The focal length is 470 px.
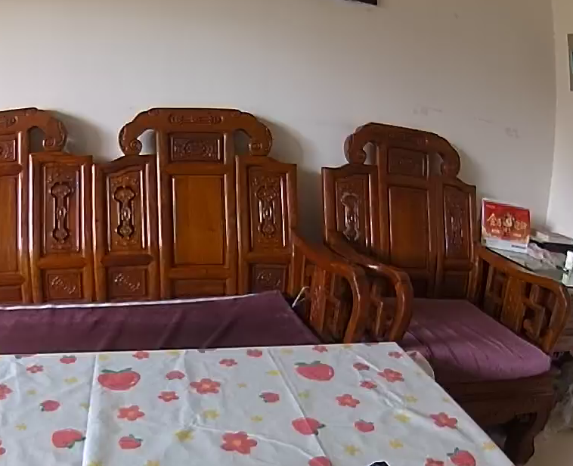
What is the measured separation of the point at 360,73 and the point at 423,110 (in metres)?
0.31

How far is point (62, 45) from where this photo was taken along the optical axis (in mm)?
1429

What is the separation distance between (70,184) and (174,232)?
0.40 meters

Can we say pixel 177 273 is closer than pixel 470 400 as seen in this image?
No

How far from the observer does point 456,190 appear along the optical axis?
1.88 meters

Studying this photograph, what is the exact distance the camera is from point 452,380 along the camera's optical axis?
1.19 meters

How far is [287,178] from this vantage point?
1675 mm

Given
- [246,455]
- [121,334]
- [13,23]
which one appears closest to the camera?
[246,455]

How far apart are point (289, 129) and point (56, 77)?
2.799 ft

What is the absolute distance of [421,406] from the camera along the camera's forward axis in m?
0.81

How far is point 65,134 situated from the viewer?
1.46 meters

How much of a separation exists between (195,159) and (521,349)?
4.118 ft

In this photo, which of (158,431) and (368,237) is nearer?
(158,431)

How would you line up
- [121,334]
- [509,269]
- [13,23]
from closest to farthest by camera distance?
1. [121,334]
2. [13,23]
3. [509,269]

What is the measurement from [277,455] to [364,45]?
5.187 ft

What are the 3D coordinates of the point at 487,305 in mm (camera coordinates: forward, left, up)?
(1776, -838, -246)

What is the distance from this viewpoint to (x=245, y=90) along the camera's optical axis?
1647 mm

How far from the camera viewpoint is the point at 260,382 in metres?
0.84

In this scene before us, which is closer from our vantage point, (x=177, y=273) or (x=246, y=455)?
(x=246, y=455)

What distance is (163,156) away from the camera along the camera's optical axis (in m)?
1.55

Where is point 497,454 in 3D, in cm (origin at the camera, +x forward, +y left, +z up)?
(68.0, -38.5, -34.3)

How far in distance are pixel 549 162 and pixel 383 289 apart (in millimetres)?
1414

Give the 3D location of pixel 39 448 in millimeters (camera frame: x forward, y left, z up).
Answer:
(557, 357, -310)
